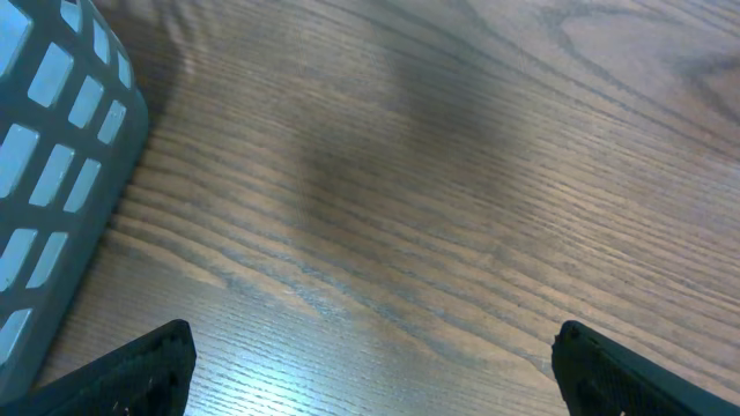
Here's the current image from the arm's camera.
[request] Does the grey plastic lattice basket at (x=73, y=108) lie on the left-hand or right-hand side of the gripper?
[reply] Pretty sure it's left.
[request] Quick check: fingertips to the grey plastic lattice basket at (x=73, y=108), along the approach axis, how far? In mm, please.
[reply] Looks like 87 mm.
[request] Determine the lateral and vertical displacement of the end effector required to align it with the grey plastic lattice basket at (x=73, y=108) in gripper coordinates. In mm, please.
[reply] Move the gripper 124 mm left and 42 mm up.
